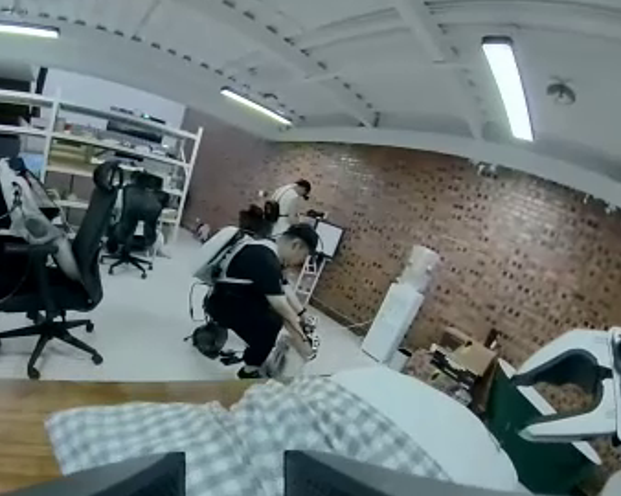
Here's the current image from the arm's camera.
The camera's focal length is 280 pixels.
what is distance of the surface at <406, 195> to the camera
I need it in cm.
357.0 cm.

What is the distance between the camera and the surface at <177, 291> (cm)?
254.0 cm.

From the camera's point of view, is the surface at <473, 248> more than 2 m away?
Yes.

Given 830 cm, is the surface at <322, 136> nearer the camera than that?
Yes.

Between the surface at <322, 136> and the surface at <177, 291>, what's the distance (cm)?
326.1 cm.

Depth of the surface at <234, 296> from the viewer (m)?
1.584 m.

